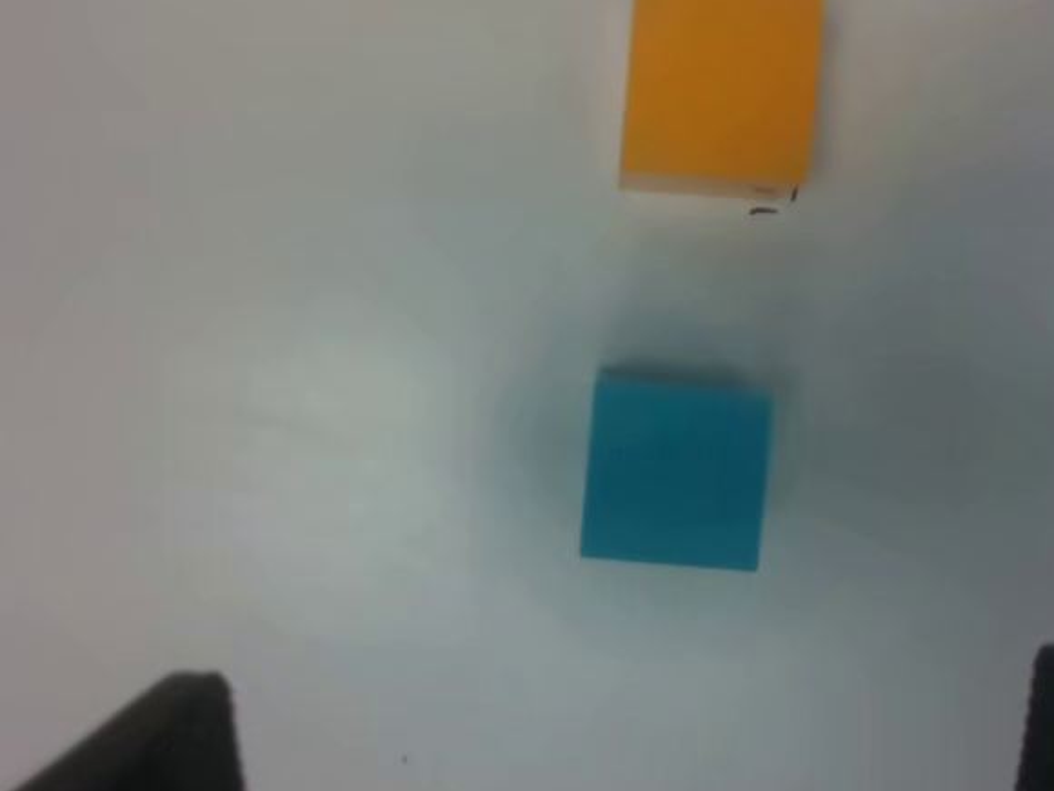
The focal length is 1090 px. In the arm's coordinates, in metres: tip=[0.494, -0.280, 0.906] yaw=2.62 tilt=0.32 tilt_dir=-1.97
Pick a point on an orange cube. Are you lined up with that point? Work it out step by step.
Orange cube: pixel (722, 88)
Going straight down, the gripper lands at: (618, 536)
Error right in the image: about 0.022 m
Error up in the image: about 0.094 m
Image right, in the arm's axes = (cos(yaw), sin(yaw)) = (cos(2.62), sin(2.62)) = (-0.867, 0.498)
Image up, in the arm's axes = (-sin(yaw), cos(yaw)) = (-0.498, -0.867)
Move = error right * image right + error up * image up = 0.022 * (-0.867, 0.498) + 0.094 * (-0.498, -0.867) = (-0.066, -0.071) m
New position = tip + move = (0.494, -0.280) + (-0.066, -0.071) = (0.428, -0.351) m
Length of the move = sqrt((-0.066)^2 + (-0.071)^2) = 0.097 m
Lined up (within 0.02 m)? 0.097 >= 0.02, so no
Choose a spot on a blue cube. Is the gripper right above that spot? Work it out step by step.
Blue cube: pixel (676, 468)
Going straight down, the gripper lands at: (618, 536)
Error right in the image: about 0.013 m
Error up in the image: about 0.015 m
Image right, in the arm's axes = (cos(yaw), sin(yaw)) = (cos(2.62), sin(2.62)) = (-0.867, 0.498)
Image up, in the arm's axes = (-sin(yaw), cos(yaw)) = (-0.498, -0.867)
Move = error right * image right + error up * image up = 0.013 * (-0.867, 0.498) + 0.015 * (-0.498, -0.867) = (-0.019, -0.007) m
New position = tip + move = (0.494, -0.280) + (-0.019, -0.007) = (0.475, -0.287) m
Length of the move = sqrt((-0.019)^2 + (-0.007)^2) = 0.02025 m
Lined up (within 0.02 m)? 0.02025 >= 0.02, so no
